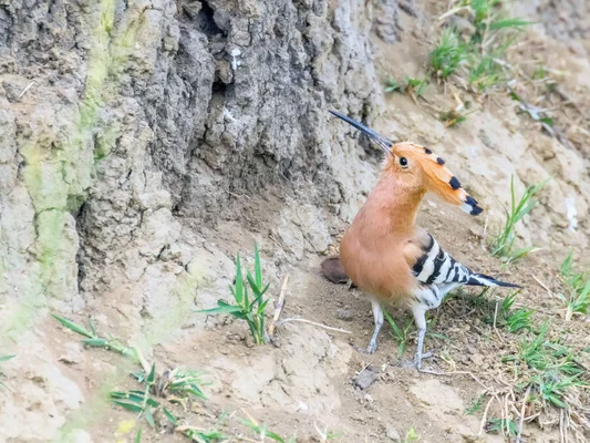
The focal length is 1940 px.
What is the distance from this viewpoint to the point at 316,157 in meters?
10.2

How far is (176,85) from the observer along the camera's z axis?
27.9ft

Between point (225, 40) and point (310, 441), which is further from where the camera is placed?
point (225, 40)

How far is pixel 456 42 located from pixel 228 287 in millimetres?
4587

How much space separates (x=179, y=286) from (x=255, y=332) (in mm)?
375

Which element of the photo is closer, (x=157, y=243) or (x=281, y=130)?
(x=157, y=243)

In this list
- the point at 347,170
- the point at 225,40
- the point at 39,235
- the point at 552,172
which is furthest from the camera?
the point at 552,172

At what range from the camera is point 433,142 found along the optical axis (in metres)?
11.8

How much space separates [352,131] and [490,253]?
3.51 ft

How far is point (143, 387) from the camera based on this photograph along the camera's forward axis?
23.7 feet

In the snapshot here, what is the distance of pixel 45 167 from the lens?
24.4ft

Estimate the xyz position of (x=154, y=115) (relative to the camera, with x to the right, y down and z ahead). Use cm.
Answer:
(-60, -45, 831)

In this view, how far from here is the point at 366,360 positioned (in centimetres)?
887

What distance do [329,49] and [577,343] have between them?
2.04 metres

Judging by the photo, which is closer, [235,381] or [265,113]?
[235,381]

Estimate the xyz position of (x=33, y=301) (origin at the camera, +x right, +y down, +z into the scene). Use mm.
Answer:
(-974, 299, 7251)

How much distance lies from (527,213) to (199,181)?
11.5 ft

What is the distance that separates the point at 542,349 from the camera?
9420 millimetres

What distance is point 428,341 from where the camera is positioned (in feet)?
30.9

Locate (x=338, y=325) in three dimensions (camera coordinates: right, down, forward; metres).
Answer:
(0.20, 0.49, 9.23)

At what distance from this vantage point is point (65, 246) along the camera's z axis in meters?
7.57

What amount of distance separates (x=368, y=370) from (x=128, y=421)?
6.59 feet

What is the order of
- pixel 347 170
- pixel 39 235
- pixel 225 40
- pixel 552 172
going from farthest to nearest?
1. pixel 552 172
2. pixel 347 170
3. pixel 225 40
4. pixel 39 235
